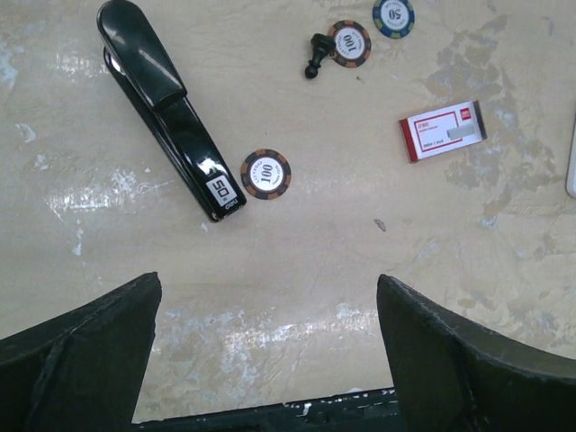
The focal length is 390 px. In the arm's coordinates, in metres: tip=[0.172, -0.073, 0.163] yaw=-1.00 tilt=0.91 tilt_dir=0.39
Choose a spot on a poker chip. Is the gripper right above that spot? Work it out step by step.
Poker chip: at (266, 174)
Spot straight below the gripper: (230, 259)
Error right in the picture ~ 0.027 m
Error up in the picture ~ 0.067 m
Picture right, in the arm's axes = (cos(yaw), sin(yaw)) = (cos(-1.00), sin(-1.00)) = (0.540, -0.841)
Picture up, in the arm's axes = (-sin(yaw), cos(yaw)) = (0.841, 0.540)
Move = error right * picture right + error up * picture up = 0.027 * (0.540, -0.841) + 0.067 * (0.841, 0.540) = (0.071, 0.013) m
Target = tip + move = (0.172, -0.073) + (0.071, 0.013) = (0.243, -0.060) m
Distance to move = sqrt(0.071**2 + 0.013**2) = 0.072 m
Lined up (within 0.02 m)? 0.072 >= 0.02, so no
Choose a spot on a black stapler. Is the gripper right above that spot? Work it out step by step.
Black stapler: at (166, 108)
Spot straight below the gripper: (230, 259)
Error right in the picture ~ -0.045 m
Error up in the picture ~ 0.096 m
Picture right, in the arm's axes = (cos(yaw), sin(yaw)) = (cos(-1.00), sin(-1.00)) = (0.540, -0.841)
Picture up, in the arm's axes = (-sin(yaw), cos(yaw)) = (0.841, 0.540)
Move = error right * picture right + error up * picture up = -0.045 * (0.540, -0.841) + 0.096 * (0.841, 0.540) = (0.056, 0.090) m
Target = tip + move = (0.172, -0.073) + (0.056, 0.090) = (0.228, 0.017) m
Distance to move = sqrt(0.056**2 + 0.090**2) = 0.106 m
Lined up (within 0.02 m)? 0.106 >= 0.02, so no
